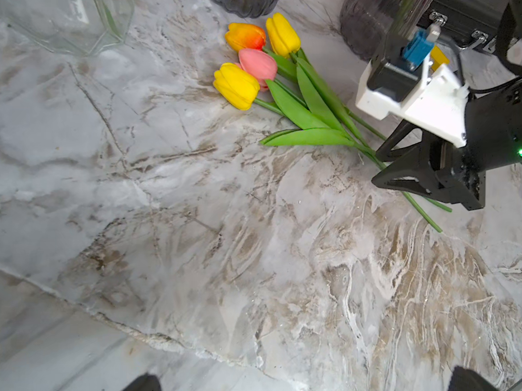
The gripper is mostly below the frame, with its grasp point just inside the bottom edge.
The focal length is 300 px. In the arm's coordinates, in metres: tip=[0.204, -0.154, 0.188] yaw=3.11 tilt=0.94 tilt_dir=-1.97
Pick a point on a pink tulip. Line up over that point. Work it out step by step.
Pink tulip: pixel (256, 63)
Spot straight below the gripper: (210, 363)
Error right in the picture: about 0.008 m
Error up in the picture: about 0.261 m
Picture right, in the arm's axes = (cos(yaw), sin(yaw)) = (cos(3.11), sin(3.11)) = (-1.000, 0.032)
Picture up, in the arm's axes = (-sin(yaw), cos(yaw)) = (-0.032, -1.000)
Move = error right * picture right + error up * picture up = 0.008 * (-1.000, 0.032) + 0.261 * (-0.032, -1.000) = (-0.016, -0.261) m
New position = tip + move = (0.204, -0.154) + (-0.016, -0.261) = (0.188, -0.415) m
Length of the move = sqrt((-0.016)^2 + (-0.261)^2) = 0.261 m
Lined up already (within 0.02 m)? 0.261 >= 0.02, so no
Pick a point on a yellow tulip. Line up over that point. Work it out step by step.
Yellow tulip: pixel (238, 87)
Spot straight below the gripper: (210, 363)
Error right in the picture: about -0.006 m, ignoring height (the point only appears right of the landing spot because of the viewpoint)
Error up in the picture: about 0.233 m
Picture right, in the arm's axes = (cos(yaw), sin(yaw)) = (cos(3.11), sin(3.11)) = (-1.000, 0.032)
Picture up, in the arm's axes = (-sin(yaw), cos(yaw)) = (-0.032, -1.000)
Move = error right * picture right + error up * picture up = -0.006 * (-1.000, 0.032) + 0.233 * (-0.032, -1.000) = (-0.001, -0.233) m
New position = tip + move = (0.204, -0.154) + (-0.001, -0.233) = (0.203, -0.387) m
Length of the move = sqrt((-0.001)^2 + (-0.233)^2) = 0.233 m
Lined up already (within 0.02 m)? 0.233 >= 0.02, so no
